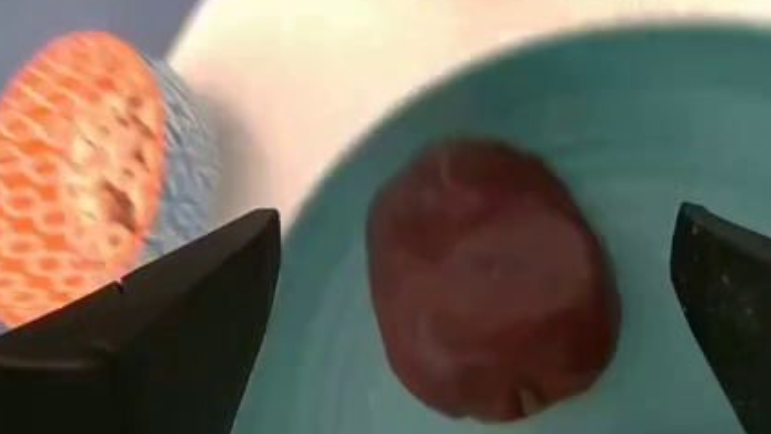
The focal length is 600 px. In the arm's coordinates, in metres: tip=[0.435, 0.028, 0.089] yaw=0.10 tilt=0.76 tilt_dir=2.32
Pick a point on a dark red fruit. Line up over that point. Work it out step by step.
Dark red fruit: pixel (494, 296)
Spot straight below the gripper: (525, 238)
Offset right in the image: about -0.005 m
Offset up in the image: about -0.013 m
Image right, in the arm's axes = (cos(yaw), sin(yaw)) = (cos(0.10), sin(0.10)) = (0.995, 0.100)
Image up, in the arm's axes = (-sin(yaw), cos(yaw)) = (-0.100, 0.995)
Move = offset right * image right + offset up * image up = -0.005 * (0.995, 0.100) + (-0.013) * (-0.100, 0.995) = (-0.004, -0.013) m
Target = tip + move = (0.435, 0.028) + (-0.004, -0.013) = (0.431, 0.015) m
Length of the move = sqrt((-0.004)^2 + (-0.013)^2) = 0.014 m
Lined up before moving (within 0.02 m)? 0.014 < 0.02, so yes
